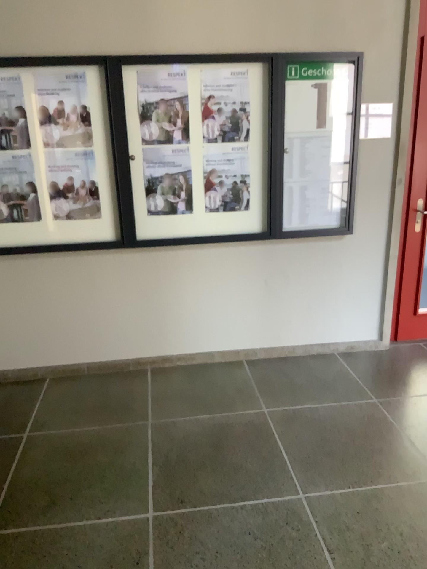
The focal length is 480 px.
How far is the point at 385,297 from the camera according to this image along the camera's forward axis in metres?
3.45

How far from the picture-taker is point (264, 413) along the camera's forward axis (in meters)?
2.75

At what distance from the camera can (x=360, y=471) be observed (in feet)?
7.46

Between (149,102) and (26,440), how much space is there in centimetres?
204

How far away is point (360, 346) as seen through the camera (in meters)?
3.51

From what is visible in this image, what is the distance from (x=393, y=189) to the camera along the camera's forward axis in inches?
126

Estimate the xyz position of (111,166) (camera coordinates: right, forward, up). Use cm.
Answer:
(-62, 291, 68)

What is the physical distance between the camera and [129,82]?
9.10ft

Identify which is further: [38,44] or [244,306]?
[244,306]

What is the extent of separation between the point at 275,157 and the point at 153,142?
0.78 meters

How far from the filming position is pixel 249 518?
201 centimetres

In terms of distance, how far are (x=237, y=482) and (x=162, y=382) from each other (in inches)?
41.0

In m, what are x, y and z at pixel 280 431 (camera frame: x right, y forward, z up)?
(0.37, 2.59, -0.83)

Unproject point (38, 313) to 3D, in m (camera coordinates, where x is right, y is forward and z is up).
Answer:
(-1.16, 3.16, -0.23)

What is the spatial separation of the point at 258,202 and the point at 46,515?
6.96 ft

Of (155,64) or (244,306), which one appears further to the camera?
(244,306)

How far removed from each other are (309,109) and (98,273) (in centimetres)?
172

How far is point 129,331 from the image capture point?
3.29 meters

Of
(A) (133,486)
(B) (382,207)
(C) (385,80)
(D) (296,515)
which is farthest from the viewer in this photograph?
(B) (382,207)

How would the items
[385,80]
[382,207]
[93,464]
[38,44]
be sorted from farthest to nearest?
[382,207], [385,80], [38,44], [93,464]

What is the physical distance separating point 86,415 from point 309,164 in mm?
2081

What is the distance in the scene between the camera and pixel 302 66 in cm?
292
